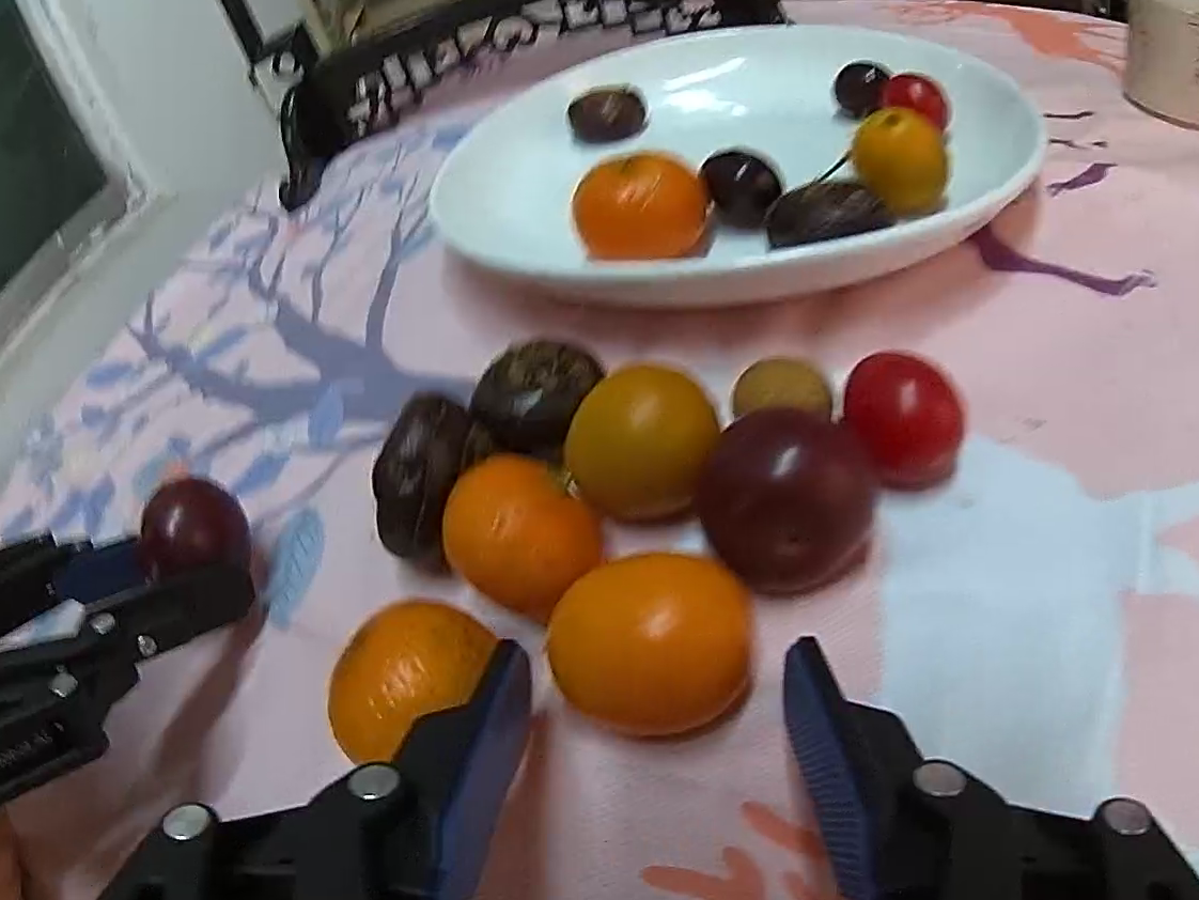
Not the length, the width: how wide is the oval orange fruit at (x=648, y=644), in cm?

approximately 3.9 centimetres

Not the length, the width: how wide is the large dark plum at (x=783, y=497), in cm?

approximately 3.6 centimetres

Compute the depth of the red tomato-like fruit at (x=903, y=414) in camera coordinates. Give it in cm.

approximately 13.9 centimetres

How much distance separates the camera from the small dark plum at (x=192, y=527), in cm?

approximately 15.2 centimetres

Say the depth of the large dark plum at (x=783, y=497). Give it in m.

approximately 0.123 metres

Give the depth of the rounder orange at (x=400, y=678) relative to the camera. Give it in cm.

approximately 11.2 centimetres

